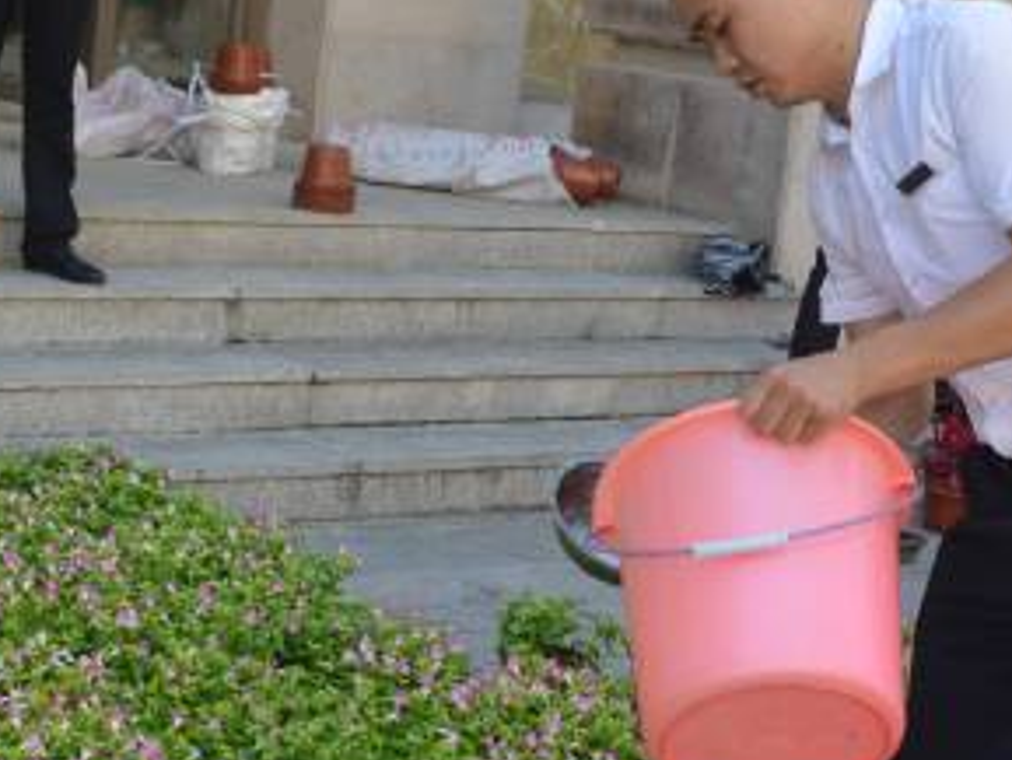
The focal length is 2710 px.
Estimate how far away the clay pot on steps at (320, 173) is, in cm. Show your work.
Edge pixels: (324, 140), (324, 214)
Real size ≈ 28.4 cm
Size in the image = 214 − 140 = 74 px
Distance from the camera = focal length × real size ÷ size in the image = 2710 × 28.4 ÷ 74 = 1040.1 cm
